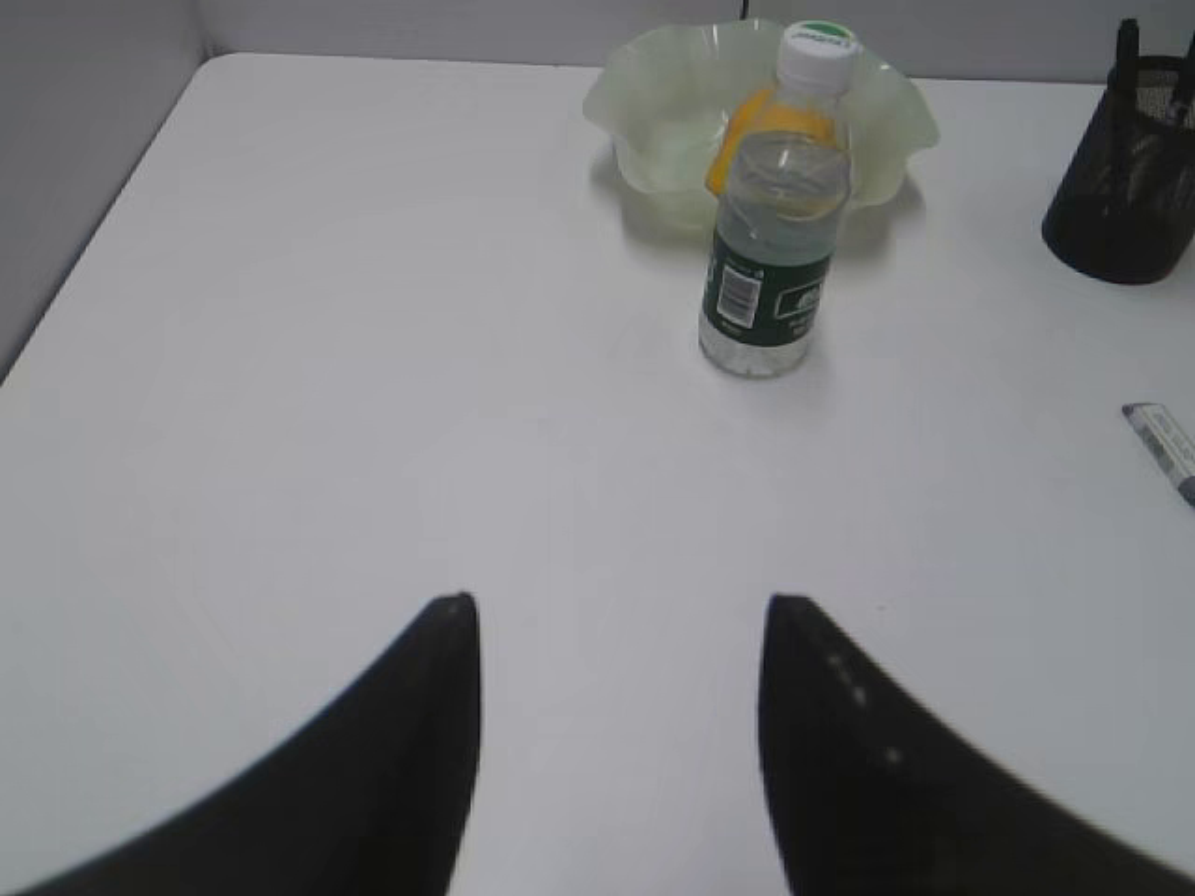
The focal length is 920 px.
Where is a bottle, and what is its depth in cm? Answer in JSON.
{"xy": [787, 195], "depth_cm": 40.2}
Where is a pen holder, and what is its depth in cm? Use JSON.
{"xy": [1117, 223], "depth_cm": 51.9}
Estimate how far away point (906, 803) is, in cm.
7.3
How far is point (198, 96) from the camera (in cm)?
64.5
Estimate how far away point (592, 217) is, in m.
0.568
